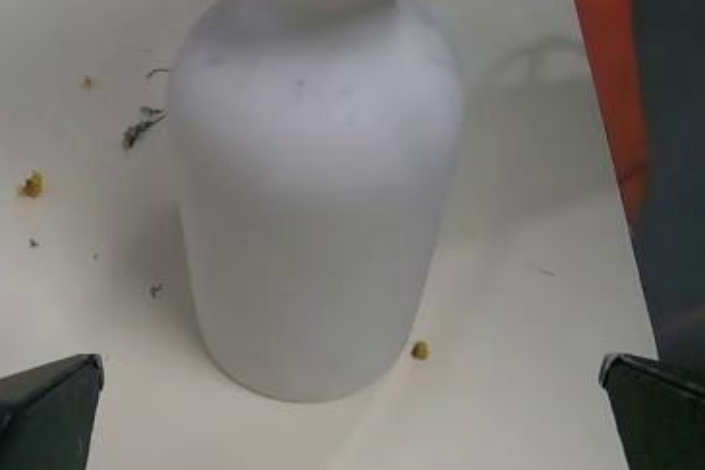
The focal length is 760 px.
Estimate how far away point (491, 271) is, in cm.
27.2
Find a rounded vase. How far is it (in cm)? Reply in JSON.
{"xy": [315, 149], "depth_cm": 16.4}
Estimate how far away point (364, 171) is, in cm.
16.8
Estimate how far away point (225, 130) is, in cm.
16.9
